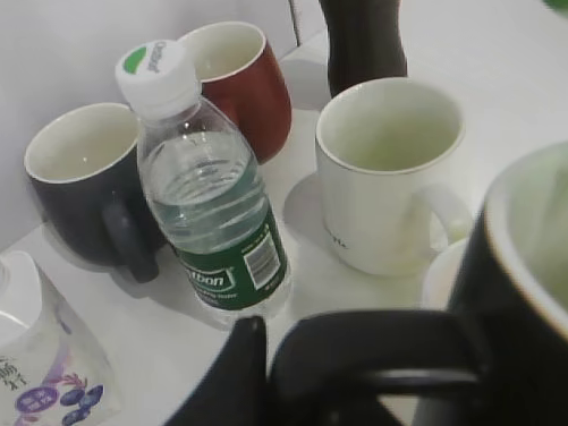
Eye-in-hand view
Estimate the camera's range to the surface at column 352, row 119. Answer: The camera is 34.4 cm from the surface at column 352, row 119.
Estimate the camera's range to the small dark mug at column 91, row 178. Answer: The camera is 32.6 cm from the small dark mug at column 91, row 178.
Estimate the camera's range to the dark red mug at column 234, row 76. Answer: The camera is 38.1 cm from the dark red mug at column 234, row 76.
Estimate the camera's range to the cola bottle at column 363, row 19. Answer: The camera is 38.9 cm from the cola bottle at column 363, row 19.
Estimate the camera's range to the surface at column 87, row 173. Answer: The camera is 38.1 cm from the surface at column 87, row 173.
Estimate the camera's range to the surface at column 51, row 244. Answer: The camera is 41.6 cm from the surface at column 51, row 244.
